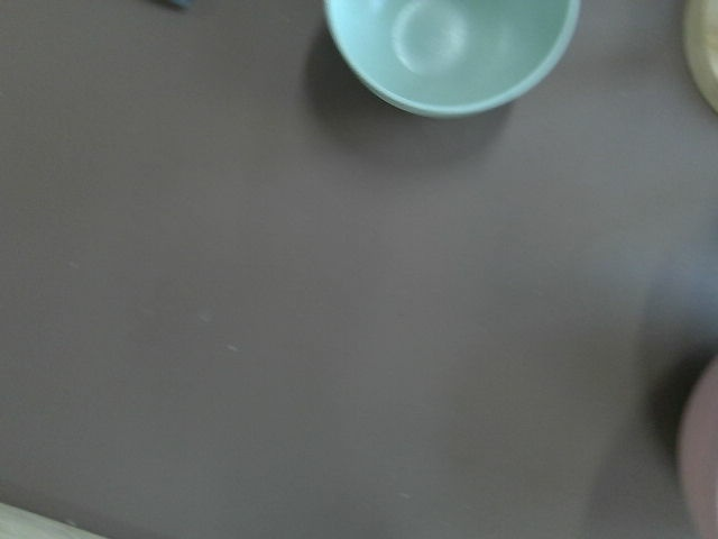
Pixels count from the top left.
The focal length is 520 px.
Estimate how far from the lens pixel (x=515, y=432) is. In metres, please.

About 0.33 m from the camera.

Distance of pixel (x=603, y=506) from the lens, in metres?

That's 0.32 m.

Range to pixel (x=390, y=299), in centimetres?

Maybe 33 cm.

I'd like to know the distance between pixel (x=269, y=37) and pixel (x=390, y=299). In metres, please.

0.18 m

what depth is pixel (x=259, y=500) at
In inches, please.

About 13 in.

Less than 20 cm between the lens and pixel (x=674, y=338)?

No

